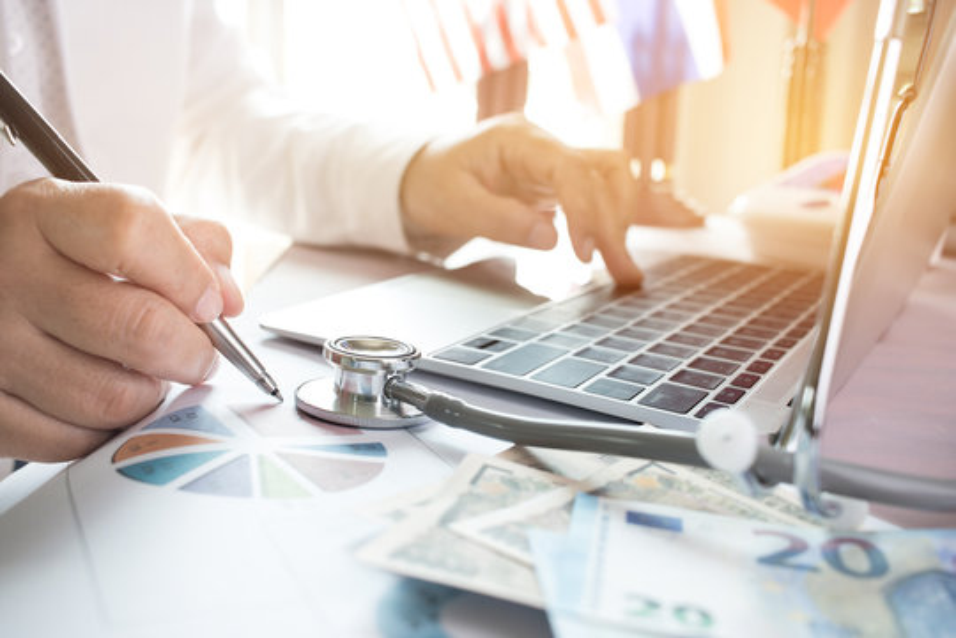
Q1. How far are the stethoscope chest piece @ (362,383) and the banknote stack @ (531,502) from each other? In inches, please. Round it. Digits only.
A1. 4

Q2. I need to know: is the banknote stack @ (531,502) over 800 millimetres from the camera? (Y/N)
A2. N.

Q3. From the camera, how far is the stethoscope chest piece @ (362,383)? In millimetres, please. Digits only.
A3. 446

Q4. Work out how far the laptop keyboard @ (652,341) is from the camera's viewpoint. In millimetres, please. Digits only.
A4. 550

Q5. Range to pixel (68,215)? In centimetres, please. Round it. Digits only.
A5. 42

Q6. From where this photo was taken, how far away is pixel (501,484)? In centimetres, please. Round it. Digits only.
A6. 39

